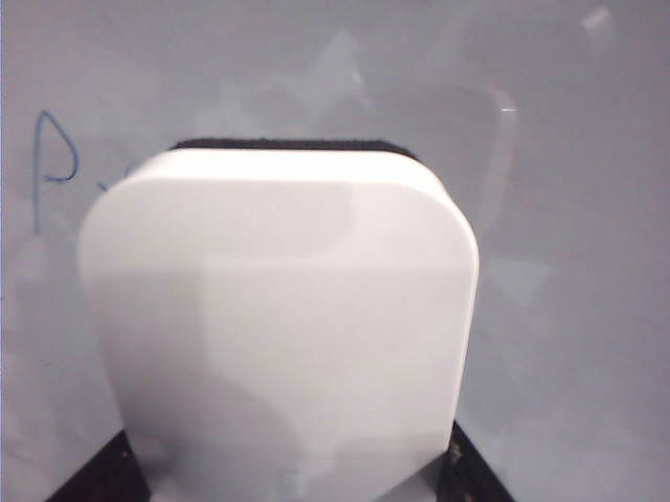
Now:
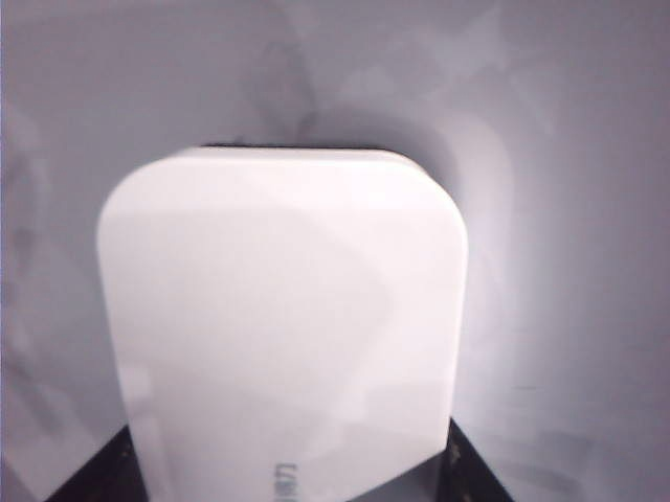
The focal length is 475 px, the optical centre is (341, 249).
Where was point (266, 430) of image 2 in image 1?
out of view
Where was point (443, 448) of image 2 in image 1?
on the gripper
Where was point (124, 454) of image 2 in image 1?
on the gripper
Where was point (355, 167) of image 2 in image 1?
moved
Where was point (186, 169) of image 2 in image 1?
moved
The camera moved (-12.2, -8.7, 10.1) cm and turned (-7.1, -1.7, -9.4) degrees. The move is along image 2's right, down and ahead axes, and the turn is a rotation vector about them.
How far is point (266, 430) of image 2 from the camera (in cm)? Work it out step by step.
In image 1: out of view, so can't triangulate
Estimated depth: about 9.2 cm
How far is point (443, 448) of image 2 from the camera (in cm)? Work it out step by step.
In image 1: it moves with the camera, so can't triangulate
Estimated depth: about 9.4 cm
